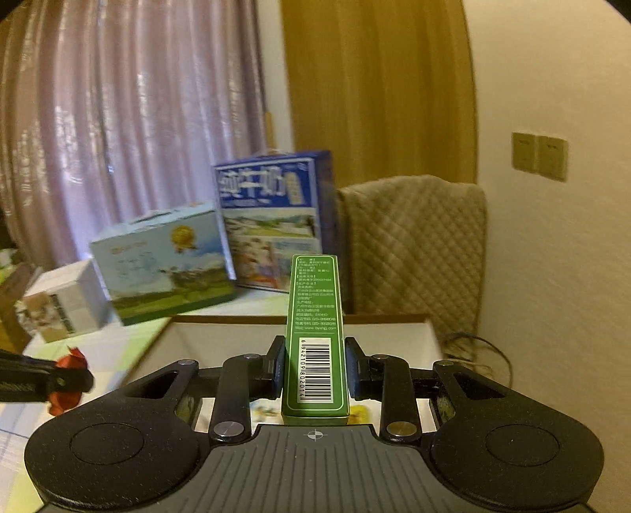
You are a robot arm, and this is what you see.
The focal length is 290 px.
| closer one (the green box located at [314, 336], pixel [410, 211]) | The green box located at [314, 336]. |
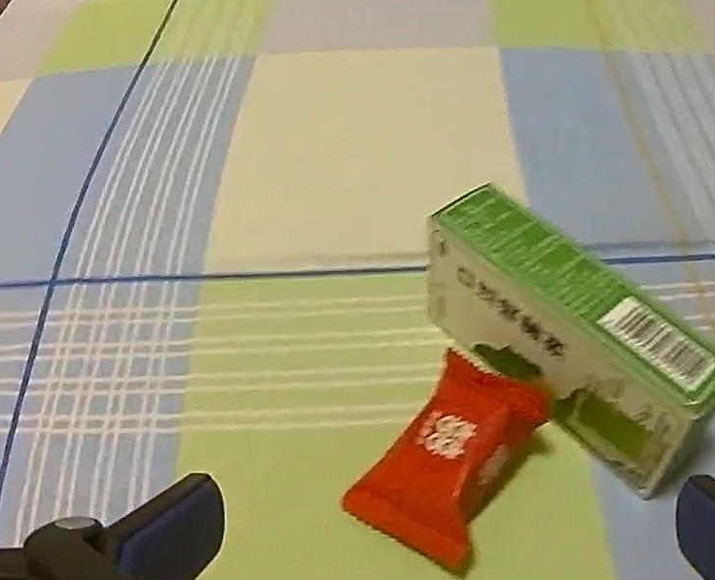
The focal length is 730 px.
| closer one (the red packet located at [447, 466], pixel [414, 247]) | The red packet located at [447, 466]. |
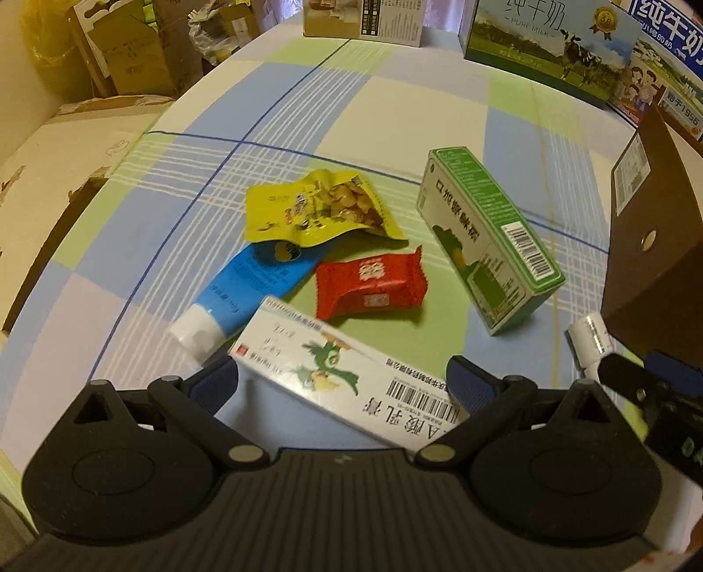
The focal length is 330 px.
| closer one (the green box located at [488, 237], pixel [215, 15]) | The green box located at [488, 237]. |
